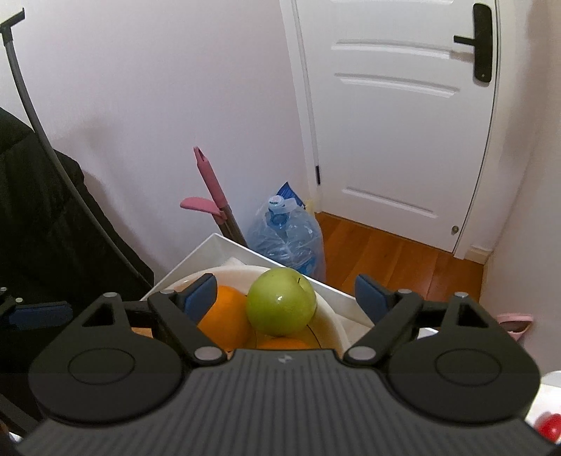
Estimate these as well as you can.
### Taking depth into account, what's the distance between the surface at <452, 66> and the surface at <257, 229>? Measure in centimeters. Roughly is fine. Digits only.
87

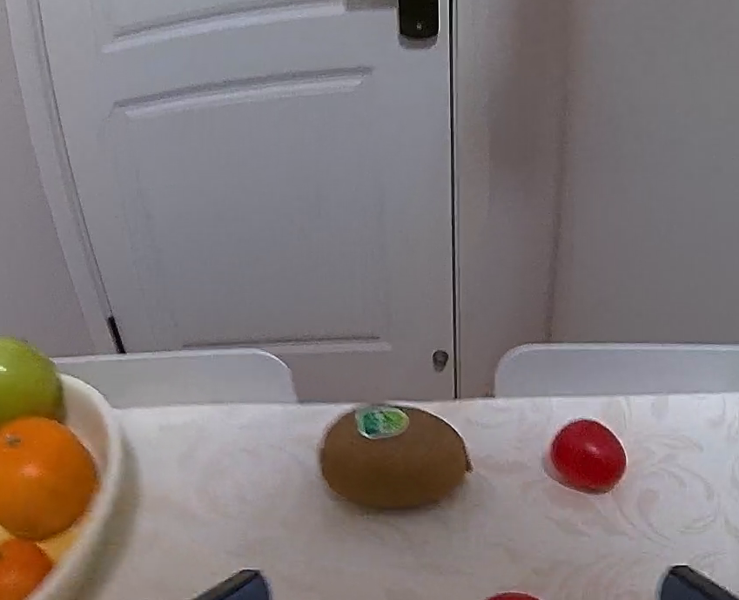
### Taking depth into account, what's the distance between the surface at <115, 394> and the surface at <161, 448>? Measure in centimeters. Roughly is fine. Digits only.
5

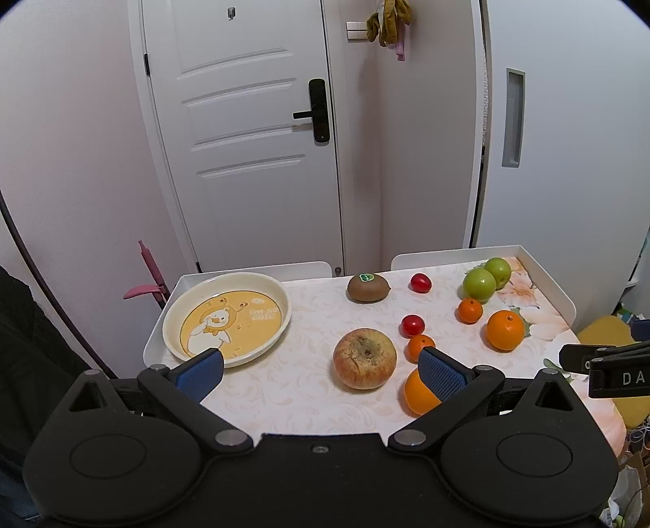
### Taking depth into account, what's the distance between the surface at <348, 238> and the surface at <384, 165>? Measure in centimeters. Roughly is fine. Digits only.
41

